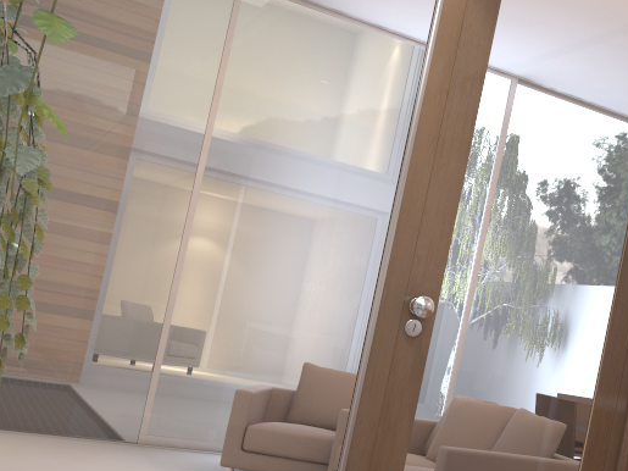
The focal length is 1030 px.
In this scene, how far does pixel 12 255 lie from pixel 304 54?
215 cm

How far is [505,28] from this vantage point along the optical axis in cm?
373

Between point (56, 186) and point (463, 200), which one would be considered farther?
point (463, 200)

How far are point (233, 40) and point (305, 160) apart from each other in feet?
1.34

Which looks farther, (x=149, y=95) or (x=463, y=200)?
(x=463, y=200)

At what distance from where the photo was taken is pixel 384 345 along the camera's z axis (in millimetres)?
3566

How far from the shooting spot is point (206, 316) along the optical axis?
11.2 feet

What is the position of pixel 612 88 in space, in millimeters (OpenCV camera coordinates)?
(1083, -576, 3848)

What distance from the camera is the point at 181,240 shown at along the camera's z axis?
3.41 meters

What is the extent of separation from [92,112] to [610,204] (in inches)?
69.6

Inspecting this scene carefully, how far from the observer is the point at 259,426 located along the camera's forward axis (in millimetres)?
3455

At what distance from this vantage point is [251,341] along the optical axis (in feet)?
11.3

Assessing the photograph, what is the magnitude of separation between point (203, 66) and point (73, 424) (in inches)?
43.9

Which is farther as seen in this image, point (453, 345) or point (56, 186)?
point (453, 345)

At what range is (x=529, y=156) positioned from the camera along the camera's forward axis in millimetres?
3744

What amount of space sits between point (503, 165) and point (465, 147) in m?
0.16

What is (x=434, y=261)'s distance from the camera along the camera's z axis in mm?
3623

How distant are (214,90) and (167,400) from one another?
3.11ft

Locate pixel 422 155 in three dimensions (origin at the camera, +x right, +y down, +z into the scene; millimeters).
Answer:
(352, -276, 3617)

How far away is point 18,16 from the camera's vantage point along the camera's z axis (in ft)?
5.03

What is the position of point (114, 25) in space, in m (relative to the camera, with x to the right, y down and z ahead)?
(-0.54, -0.59, 3.37)
